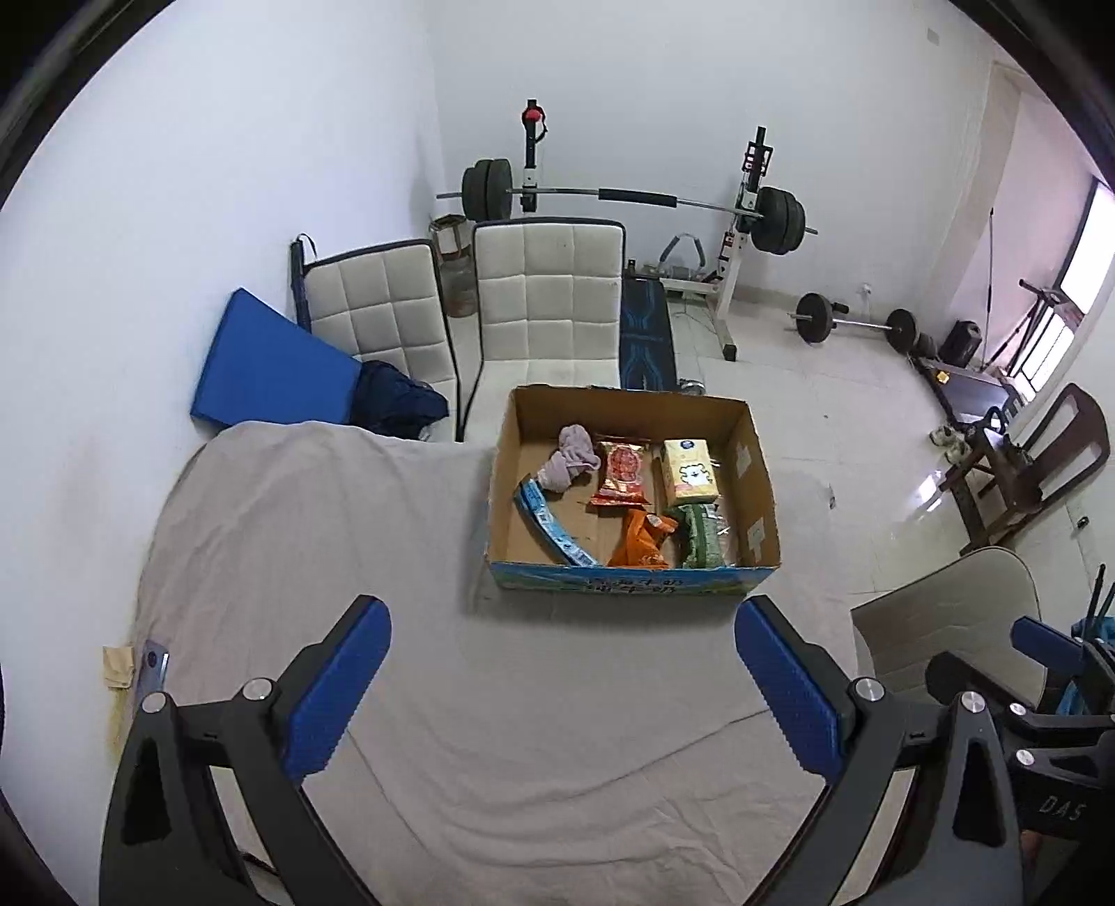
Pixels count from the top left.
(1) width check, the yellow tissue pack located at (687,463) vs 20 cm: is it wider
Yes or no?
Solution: No.
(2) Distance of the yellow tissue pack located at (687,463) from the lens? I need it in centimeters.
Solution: Roughly 52.9 cm.
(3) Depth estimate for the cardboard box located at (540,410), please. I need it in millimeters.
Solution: The cardboard box located at (540,410) sits about 563 mm away.
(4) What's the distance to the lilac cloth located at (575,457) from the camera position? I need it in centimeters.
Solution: Depth: 54.2 cm.
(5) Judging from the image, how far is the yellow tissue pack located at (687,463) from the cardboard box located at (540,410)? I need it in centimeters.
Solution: I get 20.3 cm.
